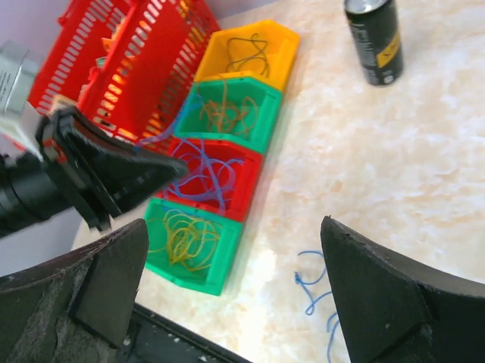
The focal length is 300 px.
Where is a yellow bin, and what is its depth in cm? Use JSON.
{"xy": [258, 51], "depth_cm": 59.7}
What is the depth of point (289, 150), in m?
0.512
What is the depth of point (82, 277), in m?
0.085
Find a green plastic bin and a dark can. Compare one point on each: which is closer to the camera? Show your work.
Green plastic bin: at (208, 280), depth ≈ 46.3 cm
Dark can: at (373, 18), depth ≈ 34.7 cm
Depths: 34.7 < 46.3
Closer: dark can
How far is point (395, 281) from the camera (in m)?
0.080
